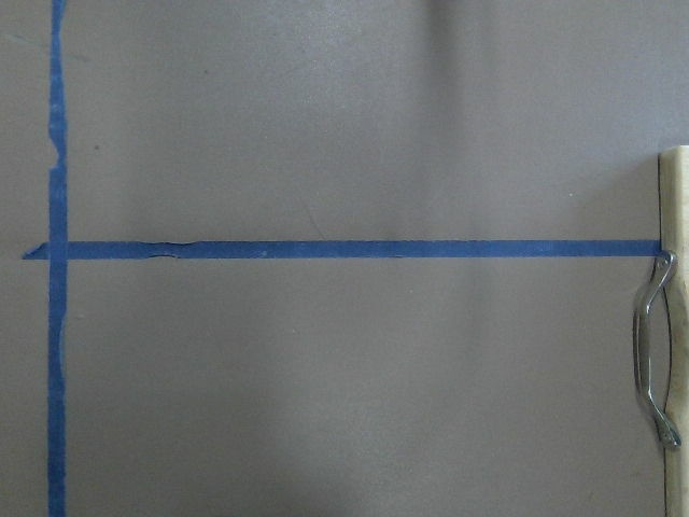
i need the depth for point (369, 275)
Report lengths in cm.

29.3cm

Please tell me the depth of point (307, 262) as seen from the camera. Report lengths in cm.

29.0cm

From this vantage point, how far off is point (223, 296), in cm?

28.6cm

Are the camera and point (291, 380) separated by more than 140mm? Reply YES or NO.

YES

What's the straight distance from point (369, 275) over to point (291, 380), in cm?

7.6cm

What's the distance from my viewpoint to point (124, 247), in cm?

28.1cm

